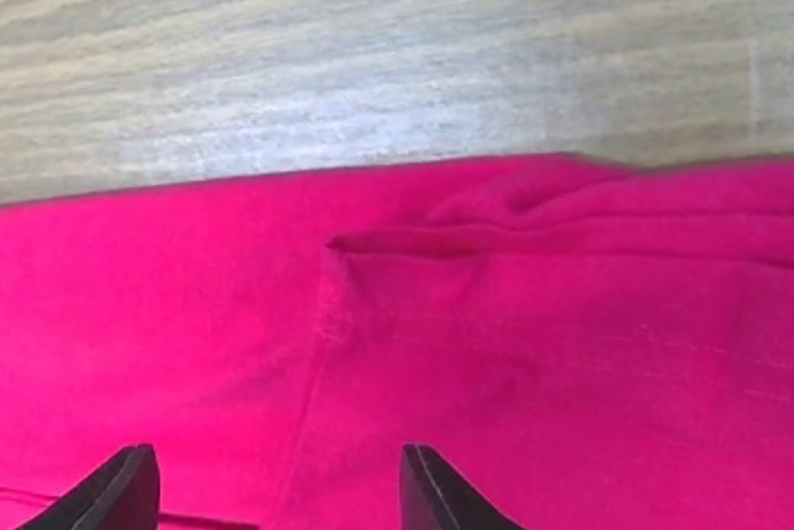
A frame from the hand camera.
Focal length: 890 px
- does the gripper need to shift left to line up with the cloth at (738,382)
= no
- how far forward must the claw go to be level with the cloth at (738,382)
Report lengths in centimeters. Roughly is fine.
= 3
